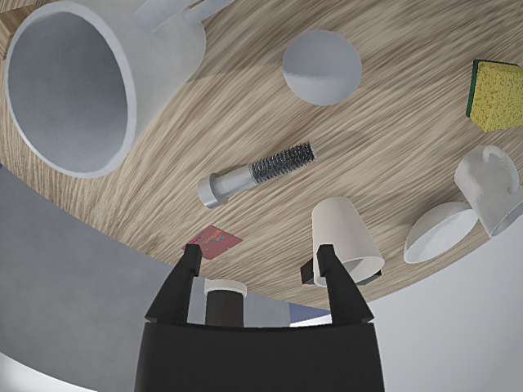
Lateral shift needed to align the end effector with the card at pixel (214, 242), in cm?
Estimate: 6.4 centimeters to the left.
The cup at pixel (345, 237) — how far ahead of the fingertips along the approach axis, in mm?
Around 38 millimeters to go.
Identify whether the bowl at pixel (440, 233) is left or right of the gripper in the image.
Looks like right.
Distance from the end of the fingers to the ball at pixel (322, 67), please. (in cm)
Looks like 10.8 centimeters.
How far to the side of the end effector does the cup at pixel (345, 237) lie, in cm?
7.8 centimeters to the right, approximately.
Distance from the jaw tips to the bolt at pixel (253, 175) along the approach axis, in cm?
Approximately 6.8 centimeters.
